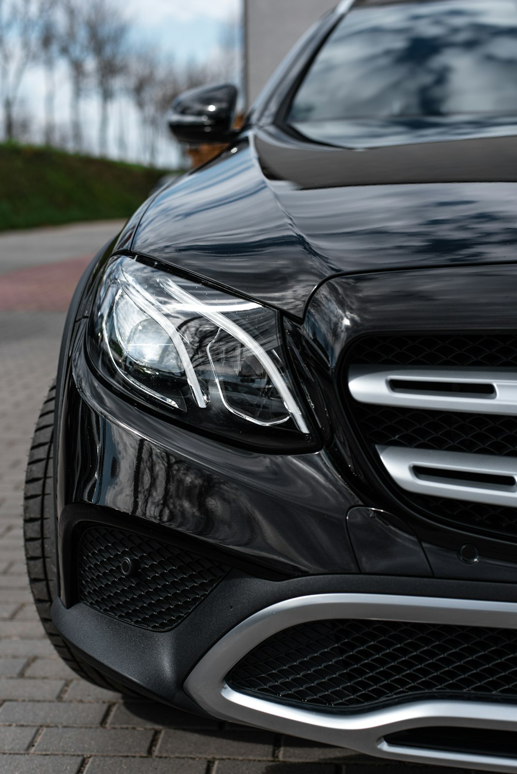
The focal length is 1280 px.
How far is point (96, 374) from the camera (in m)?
2.114
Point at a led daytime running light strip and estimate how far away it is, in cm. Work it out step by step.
Location: (226, 327)
Endpoints: (121, 268), (308, 428)
Span in the image = √((308 - 121)² + (428 - 268)²) = 246 px
Physical span ≈ 39.1 cm
Depth = focal length × physical span / span in the image = 1280 × 39.1 / 246 = 203.4 cm
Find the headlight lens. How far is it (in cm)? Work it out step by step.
Location: (193, 352)
Endpoints: (98, 292), (307, 427)
Span in the image = √((307 - 98)² + (427 - 292)²) = 249 px
Physical span ≈ 39.7 cm
Depth = focal length × physical span / span in the image = 1280 × 39.7 / 249 = 204.1 cm
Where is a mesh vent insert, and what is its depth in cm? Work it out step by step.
Location: (151, 581)
Endpoints: (78, 564), (208, 592)
Span in the image = √((208 - 78)² + (592 - 564)²) = 133 px
Physical span ≈ 21.5 cm
Depth = focal length × physical span / span in the image = 1280 × 21.5 / 133 = 206.9 cm
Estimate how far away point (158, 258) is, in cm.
216.9
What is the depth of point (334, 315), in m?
1.978
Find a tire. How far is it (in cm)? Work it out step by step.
Location: (46, 539)
Endpoints: (51, 386), (81, 677)
Span in the image = √((81 - 51)² + (677 - 386)²) = 293 px
Physical span ≈ 55.6 cm
Depth = focal length × physical span / span in the image = 1280 × 55.6 / 293 = 242.9 cm
